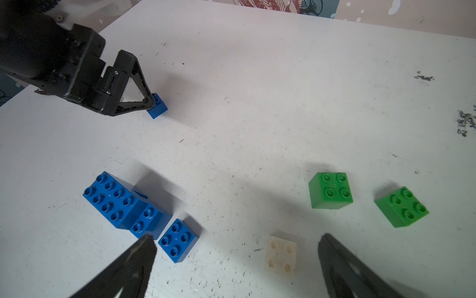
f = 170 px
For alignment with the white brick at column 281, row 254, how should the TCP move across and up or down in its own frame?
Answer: Right 46 mm and down 85 mm
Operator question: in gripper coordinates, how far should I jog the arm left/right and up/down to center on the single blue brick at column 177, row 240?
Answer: Left 69 mm and down 88 mm
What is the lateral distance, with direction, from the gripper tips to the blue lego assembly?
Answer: Left 134 mm
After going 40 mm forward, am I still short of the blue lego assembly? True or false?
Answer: True
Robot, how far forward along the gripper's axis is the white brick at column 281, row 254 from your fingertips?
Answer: 49 mm
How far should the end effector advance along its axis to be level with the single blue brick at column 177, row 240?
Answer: 65 mm
